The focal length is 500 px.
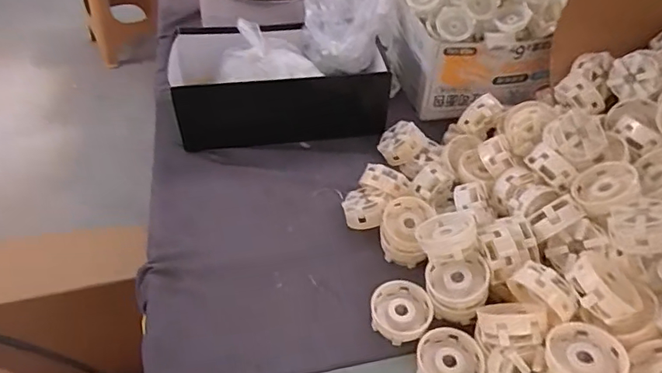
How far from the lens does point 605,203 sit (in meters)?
0.548

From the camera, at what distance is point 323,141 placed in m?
0.826

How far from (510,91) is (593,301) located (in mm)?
465

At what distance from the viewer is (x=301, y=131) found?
2.678ft

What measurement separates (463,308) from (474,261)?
0.183 feet

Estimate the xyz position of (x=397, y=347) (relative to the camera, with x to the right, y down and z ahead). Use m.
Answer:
(0.074, 0.180, 0.563)

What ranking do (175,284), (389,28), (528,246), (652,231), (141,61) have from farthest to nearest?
(141,61)
(389,28)
(175,284)
(528,246)
(652,231)

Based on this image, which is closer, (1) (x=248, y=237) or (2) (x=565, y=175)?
(2) (x=565, y=175)

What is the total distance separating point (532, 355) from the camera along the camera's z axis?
495 millimetres

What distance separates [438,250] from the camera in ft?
1.822

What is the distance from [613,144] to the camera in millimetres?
617

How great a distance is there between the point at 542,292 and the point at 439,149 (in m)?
0.310

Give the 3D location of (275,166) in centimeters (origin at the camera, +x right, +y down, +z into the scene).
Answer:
(-8.5, -3.0, 76.9)

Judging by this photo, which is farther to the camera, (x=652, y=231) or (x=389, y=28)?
(x=389, y=28)

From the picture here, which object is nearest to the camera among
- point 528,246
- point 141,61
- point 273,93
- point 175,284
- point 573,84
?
point 528,246

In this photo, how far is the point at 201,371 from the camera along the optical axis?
0.543 metres

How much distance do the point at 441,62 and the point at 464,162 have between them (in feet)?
0.573

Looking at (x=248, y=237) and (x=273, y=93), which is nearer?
(x=248, y=237)

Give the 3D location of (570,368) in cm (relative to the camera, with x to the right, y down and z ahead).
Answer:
(21.8, 16.6, 45.9)

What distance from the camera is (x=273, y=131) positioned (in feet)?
2.666

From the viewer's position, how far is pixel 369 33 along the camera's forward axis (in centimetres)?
84.5

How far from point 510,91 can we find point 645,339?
48.2 centimetres

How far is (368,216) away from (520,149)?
0.727ft
